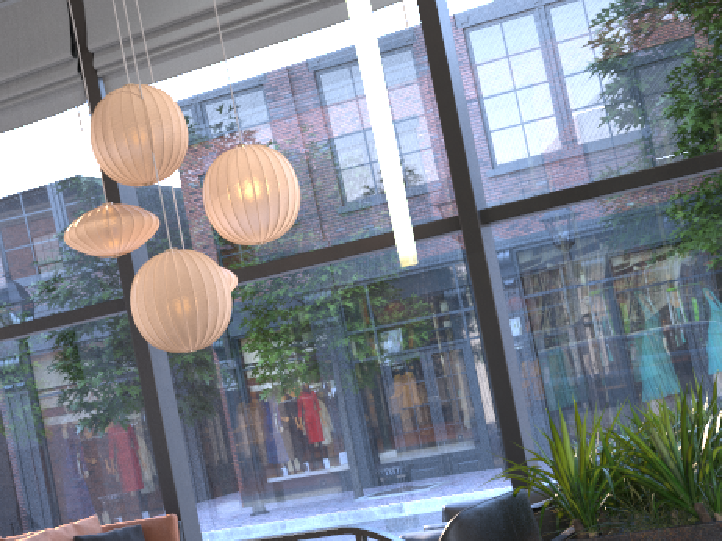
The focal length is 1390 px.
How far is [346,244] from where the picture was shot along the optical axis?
24.8 feet

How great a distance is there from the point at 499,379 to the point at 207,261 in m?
1.76

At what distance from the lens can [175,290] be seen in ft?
20.2

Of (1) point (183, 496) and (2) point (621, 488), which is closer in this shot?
(2) point (621, 488)

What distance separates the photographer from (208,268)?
247 inches

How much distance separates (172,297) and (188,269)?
0.15 metres

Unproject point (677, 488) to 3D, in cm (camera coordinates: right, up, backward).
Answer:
(114, -79, -510)

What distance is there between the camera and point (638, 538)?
16.7 feet

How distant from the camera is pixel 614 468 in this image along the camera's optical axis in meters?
5.16

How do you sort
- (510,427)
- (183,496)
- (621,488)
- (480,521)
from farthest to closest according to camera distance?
1. (183,496)
2. (510,427)
3. (621,488)
4. (480,521)

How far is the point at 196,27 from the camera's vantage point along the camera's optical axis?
7.82 m

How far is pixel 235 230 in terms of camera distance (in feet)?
21.4

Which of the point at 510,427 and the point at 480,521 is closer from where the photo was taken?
the point at 480,521

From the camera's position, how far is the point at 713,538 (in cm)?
499

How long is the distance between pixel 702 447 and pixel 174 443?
359 centimetres

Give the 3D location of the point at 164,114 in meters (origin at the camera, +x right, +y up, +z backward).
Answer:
(-0.92, 0.72, -6.48)

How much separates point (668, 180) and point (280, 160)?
1.91 metres

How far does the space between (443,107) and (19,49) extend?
106 inches

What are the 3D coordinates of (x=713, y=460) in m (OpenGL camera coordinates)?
(1.28, -0.70, -5.15)

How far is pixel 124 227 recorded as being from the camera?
6.48 meters

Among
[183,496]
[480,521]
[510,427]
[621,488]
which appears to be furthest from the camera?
[183,496]

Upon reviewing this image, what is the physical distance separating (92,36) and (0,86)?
73 centimetres
